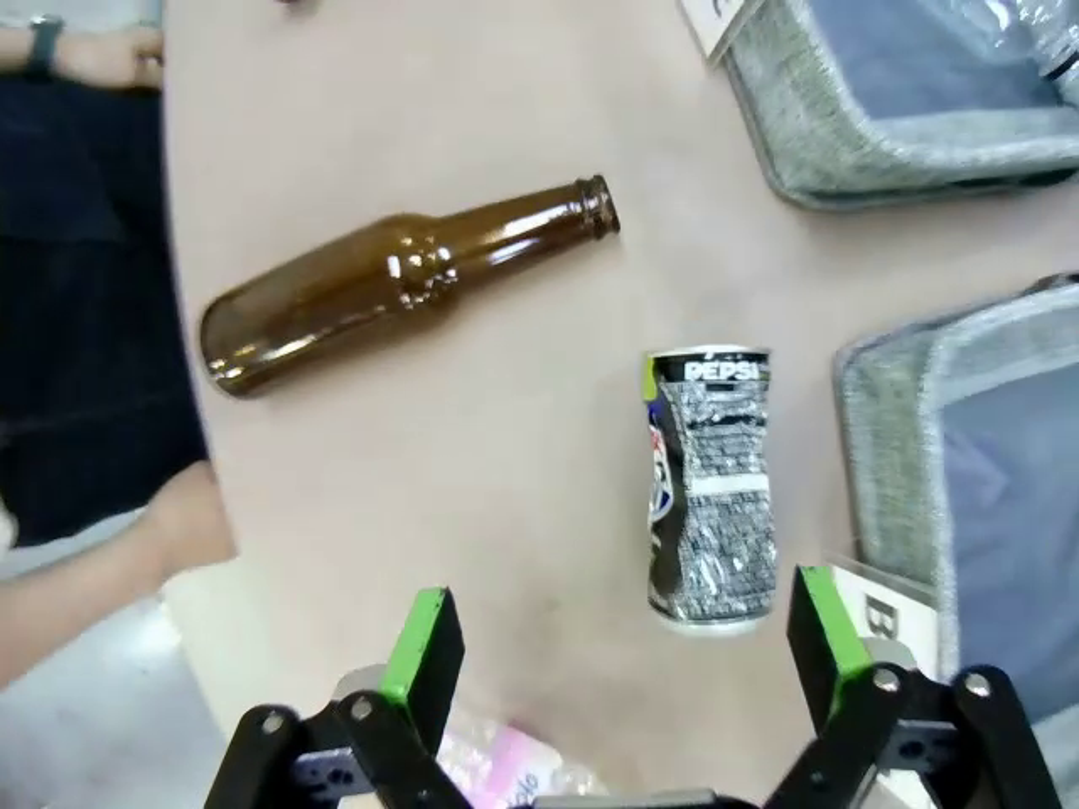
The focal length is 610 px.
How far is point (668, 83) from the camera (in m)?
0.249
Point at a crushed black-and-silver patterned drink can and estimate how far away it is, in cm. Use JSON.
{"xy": [705, 391], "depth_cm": 21.4}
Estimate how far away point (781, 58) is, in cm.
17.9
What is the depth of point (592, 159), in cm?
25.8
